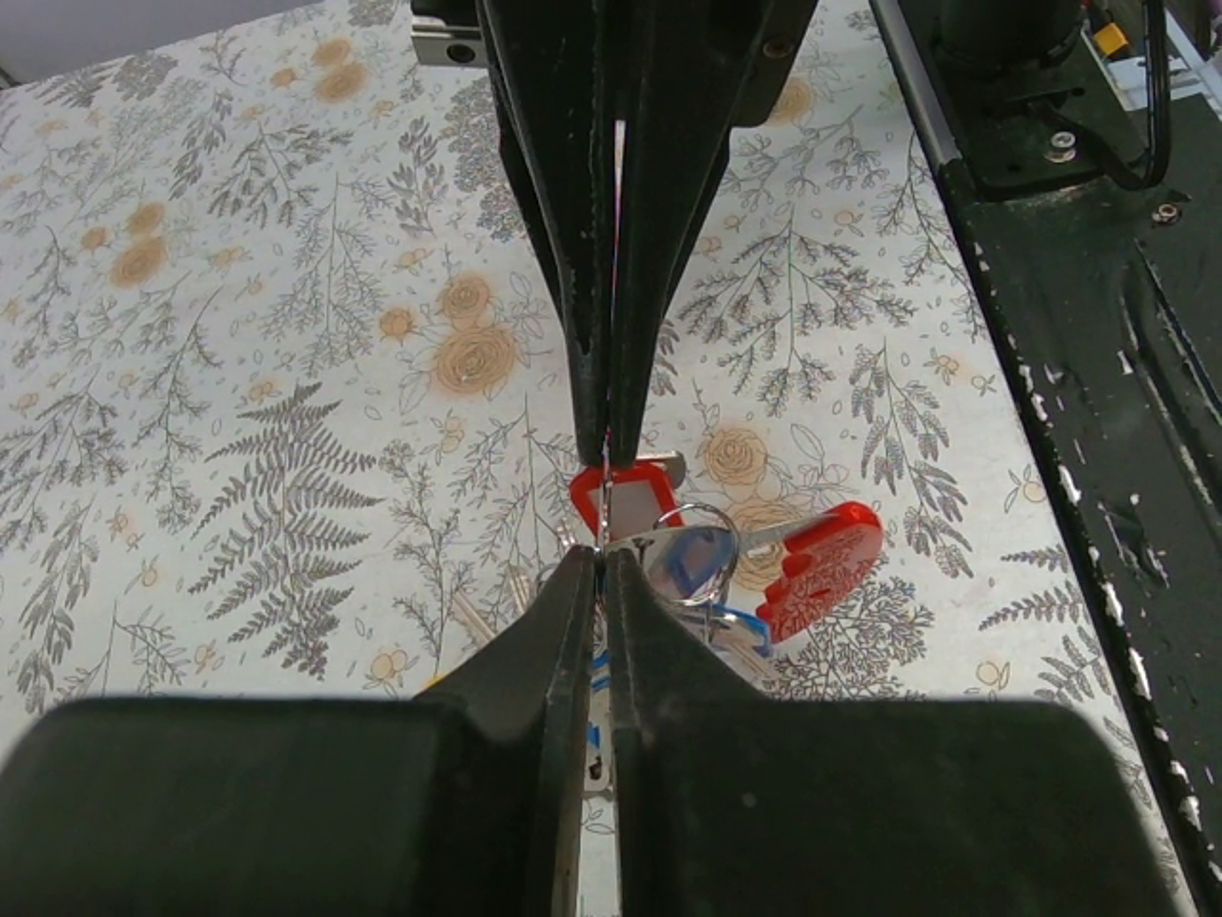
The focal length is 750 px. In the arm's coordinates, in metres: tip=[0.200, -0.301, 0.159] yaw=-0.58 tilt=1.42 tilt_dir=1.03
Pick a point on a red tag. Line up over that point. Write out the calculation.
Red tag: pixel (833, 554)
Going straight down, the gripper lands at: (695, 717)
Gap right in the picture ≈ 0.049 m
Gap up in the picture ≈ 0.014 m
Picture right, in the arm's axes = (cos(yaw), sin(yaw)) = (cos(-0.58), sin(-0.58)) = (0.836, -0.548)
Picture up, in the arm's axes = (-sin(yaw), cos(yaw)) = (0.548, 0.836)
Move = gap right × picture right + gap up × picture up = 0.049 × (0.836, -0.548) + 0.014 × (0.548, 0.836) = (0.049, -0.015) m
Goal = tip + move = (0.200, -0.301) + (0.049, -0.015) = (0.249, -0.316) m
Distance to move = √(0.049² + (-0.015)²) = 0.051 m
Already lined up (within 0.02 m)? 0.051 ≥ 0.02, so no
